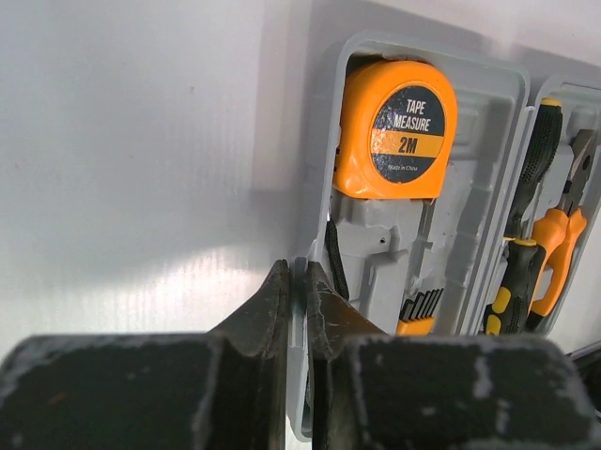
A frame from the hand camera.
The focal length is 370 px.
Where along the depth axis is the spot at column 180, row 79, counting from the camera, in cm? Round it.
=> Approximately 13 cm.
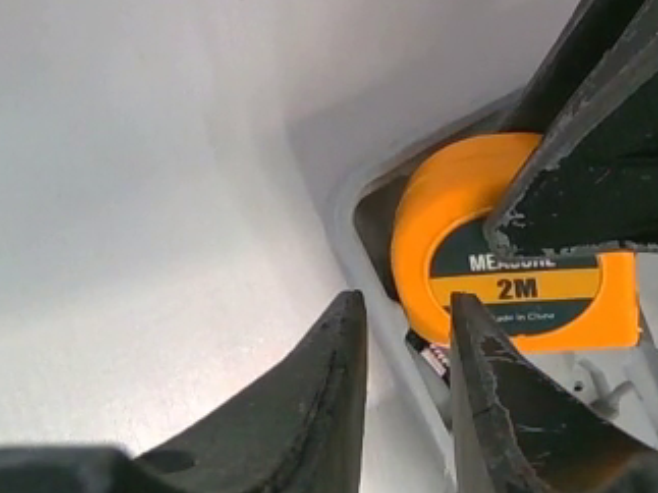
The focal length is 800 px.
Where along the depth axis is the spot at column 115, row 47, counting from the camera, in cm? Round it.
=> Approximately 19 cm.
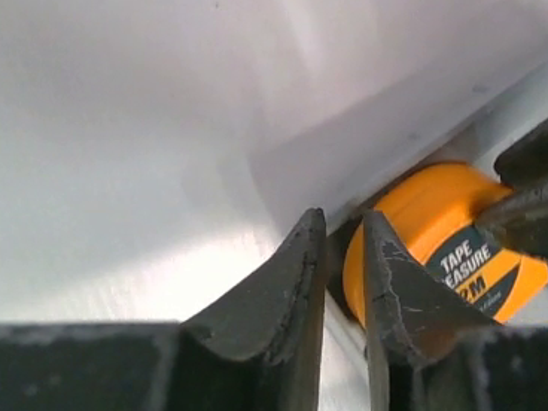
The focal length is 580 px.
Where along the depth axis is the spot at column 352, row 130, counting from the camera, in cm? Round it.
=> Approximately 17 cm.
